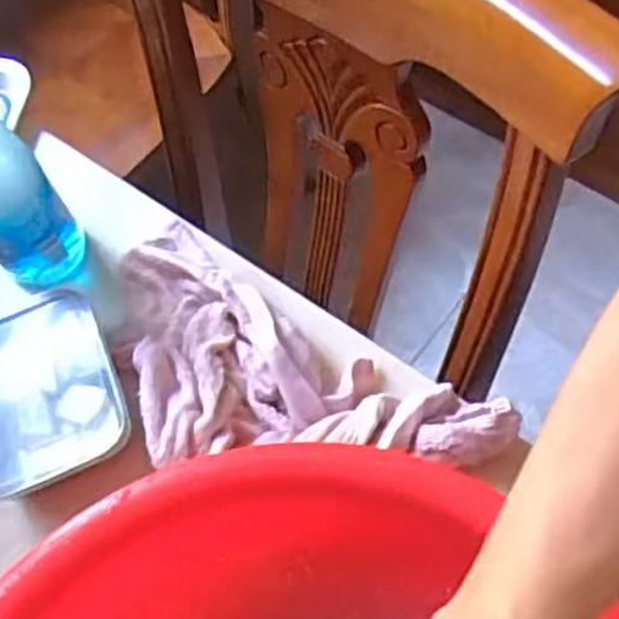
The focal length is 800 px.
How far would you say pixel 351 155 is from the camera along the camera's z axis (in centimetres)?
64.1

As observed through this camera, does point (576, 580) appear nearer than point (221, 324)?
Yes

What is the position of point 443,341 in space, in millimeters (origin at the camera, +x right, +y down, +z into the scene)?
(258, 59, 1528)

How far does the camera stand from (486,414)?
0.514 meters

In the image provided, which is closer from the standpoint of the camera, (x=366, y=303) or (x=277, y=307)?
(x=277, y=307)

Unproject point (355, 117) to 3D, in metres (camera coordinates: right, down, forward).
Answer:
(0.036, -0.146, 0.602)

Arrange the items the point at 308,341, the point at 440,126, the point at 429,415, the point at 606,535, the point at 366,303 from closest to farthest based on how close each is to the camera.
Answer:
the point at 606,535, the point at 429,415, the point at 308,341, the point at 366,303, the point at 440,126

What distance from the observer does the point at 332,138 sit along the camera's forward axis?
2.108ft

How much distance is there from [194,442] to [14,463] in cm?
14.0

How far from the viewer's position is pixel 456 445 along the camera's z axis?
504 mm

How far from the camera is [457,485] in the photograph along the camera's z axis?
406mm

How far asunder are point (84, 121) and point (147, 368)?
0.799 m

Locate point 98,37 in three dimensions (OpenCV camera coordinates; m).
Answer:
(-0.339, -0.441, 1.301)

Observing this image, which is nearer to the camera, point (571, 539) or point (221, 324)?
point (571, 539)

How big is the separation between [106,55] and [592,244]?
37.42 inches

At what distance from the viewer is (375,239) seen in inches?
27.13

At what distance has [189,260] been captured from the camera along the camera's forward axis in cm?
63.4

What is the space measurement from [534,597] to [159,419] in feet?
1.021

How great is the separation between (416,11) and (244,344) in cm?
26.1

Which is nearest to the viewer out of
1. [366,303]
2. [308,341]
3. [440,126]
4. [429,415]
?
[429,415]

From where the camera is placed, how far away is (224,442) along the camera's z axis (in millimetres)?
531

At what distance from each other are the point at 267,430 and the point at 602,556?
0.293 metres

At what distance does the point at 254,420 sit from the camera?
55.7 cm
